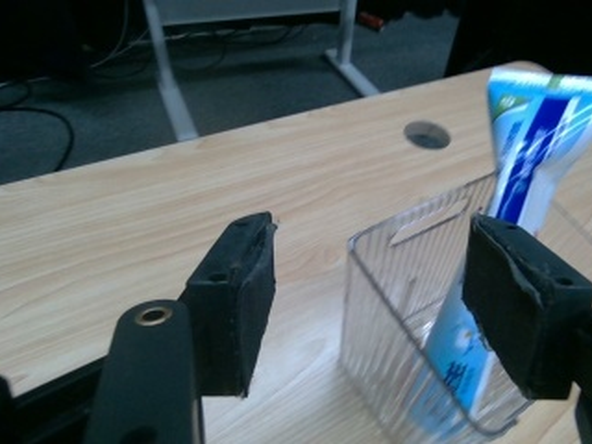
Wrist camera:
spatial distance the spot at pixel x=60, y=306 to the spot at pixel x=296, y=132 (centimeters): 25
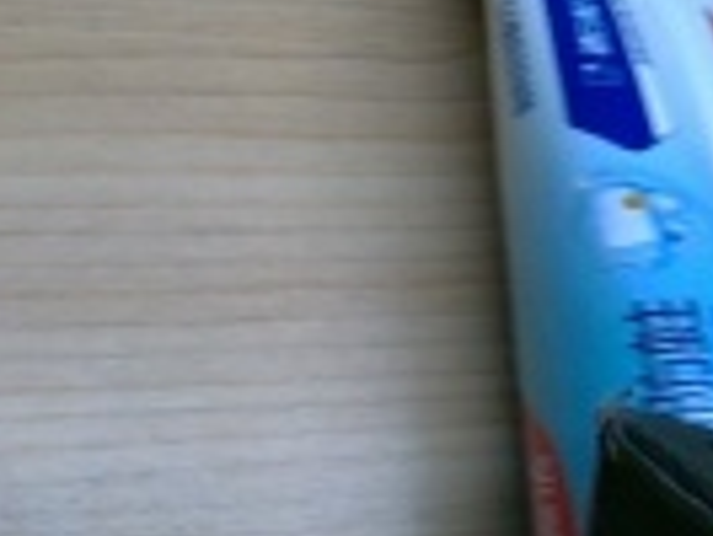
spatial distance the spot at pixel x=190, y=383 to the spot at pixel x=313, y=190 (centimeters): 4
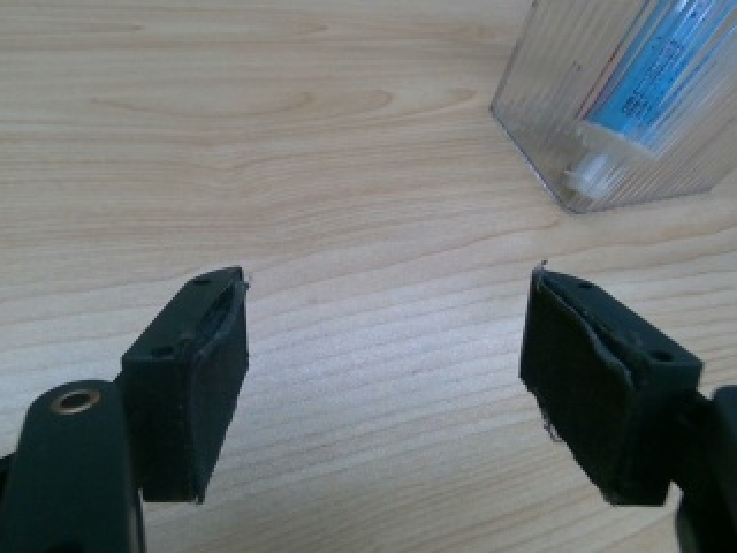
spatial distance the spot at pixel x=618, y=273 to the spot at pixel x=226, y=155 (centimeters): 17
